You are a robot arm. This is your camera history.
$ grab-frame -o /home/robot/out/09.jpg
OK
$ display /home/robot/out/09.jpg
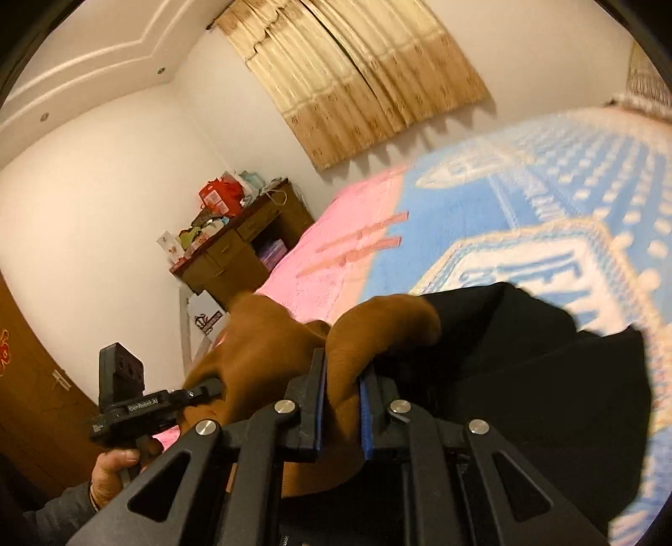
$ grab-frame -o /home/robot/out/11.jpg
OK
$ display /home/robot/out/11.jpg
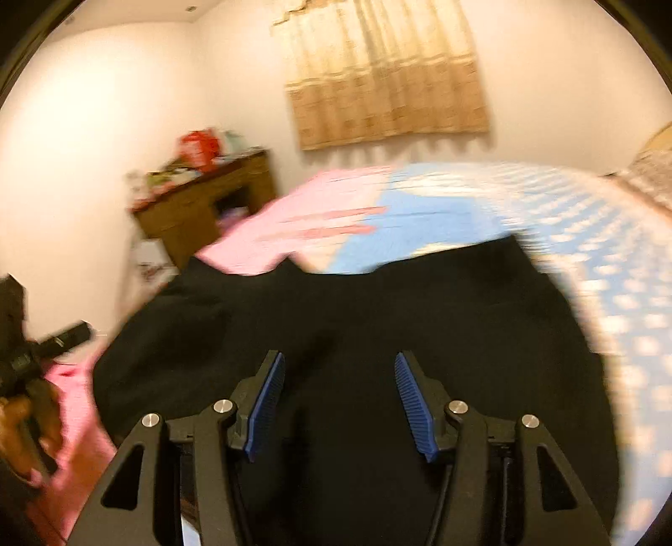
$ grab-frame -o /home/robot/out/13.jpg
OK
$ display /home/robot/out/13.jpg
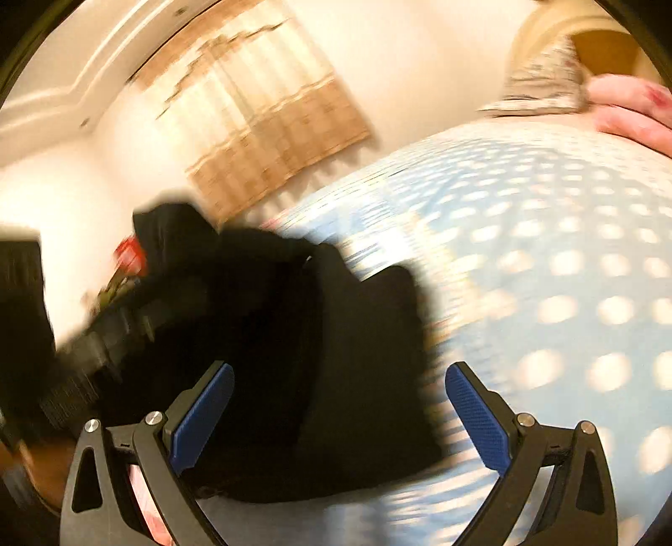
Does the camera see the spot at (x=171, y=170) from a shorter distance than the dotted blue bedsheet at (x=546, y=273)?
No.
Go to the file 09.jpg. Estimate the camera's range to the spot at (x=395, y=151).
Around 1.60 m.
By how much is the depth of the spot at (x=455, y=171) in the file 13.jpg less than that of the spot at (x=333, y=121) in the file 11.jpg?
1.06 m.
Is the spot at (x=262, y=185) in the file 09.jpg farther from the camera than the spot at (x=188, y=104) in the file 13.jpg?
Yes.
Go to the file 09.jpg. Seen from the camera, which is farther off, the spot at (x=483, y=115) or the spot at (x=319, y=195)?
The spot at (x=319, y=195).
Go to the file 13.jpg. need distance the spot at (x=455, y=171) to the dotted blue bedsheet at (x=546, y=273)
Around 0.38 m.
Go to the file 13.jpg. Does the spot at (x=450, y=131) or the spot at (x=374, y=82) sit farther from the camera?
The spot at (x=374, y=82).
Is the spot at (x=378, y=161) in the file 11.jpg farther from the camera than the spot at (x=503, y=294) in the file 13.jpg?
Yes.
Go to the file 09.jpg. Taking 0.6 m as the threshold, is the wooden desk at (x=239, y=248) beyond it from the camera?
Yes.
